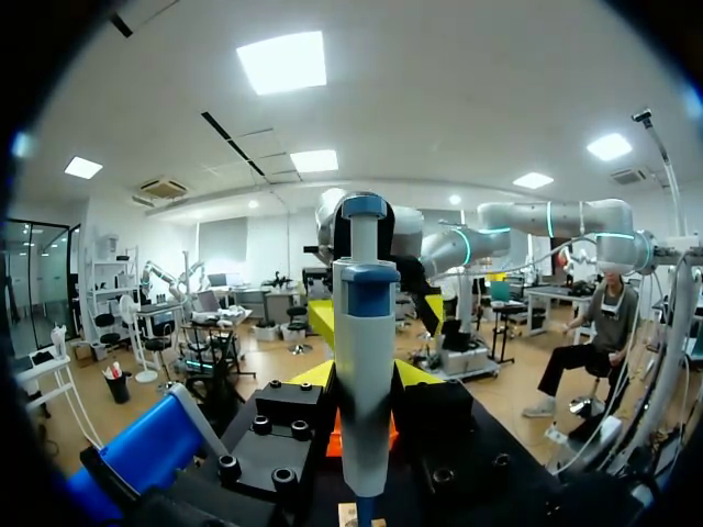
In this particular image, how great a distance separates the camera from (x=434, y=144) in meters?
2.491

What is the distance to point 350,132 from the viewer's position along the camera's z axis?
223.8 cm

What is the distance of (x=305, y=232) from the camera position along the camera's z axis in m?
5.218

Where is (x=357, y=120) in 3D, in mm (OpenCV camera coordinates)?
(-52, -1582, 2002)

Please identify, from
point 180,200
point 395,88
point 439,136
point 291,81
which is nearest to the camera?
point 291,81

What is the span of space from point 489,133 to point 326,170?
236.4 cm

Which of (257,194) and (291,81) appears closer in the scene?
(291,81)

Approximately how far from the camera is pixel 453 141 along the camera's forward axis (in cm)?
235.8

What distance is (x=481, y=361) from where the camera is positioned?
2.011 meters

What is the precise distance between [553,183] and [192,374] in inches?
250.90

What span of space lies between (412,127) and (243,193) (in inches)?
115.99

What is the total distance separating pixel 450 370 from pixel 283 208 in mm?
4529

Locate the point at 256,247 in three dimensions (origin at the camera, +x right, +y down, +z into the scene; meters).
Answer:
(-2.551, -0.662, 5.180)

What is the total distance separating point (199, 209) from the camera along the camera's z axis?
381.3 centimetres

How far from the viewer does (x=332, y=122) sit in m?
2.008

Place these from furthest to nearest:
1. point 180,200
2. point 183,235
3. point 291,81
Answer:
1. point 183,235
2. point 180,200
3. point 291,81

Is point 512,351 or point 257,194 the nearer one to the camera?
point 512,351

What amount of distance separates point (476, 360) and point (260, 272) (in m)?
4.852

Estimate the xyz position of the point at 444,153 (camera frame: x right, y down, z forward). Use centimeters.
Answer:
(110.2, -164.8, 270.5)

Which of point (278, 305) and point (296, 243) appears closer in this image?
point (278, 305)

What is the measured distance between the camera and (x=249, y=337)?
3.611 meters

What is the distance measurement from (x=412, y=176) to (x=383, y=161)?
2.460 ft

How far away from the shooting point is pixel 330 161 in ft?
9.543
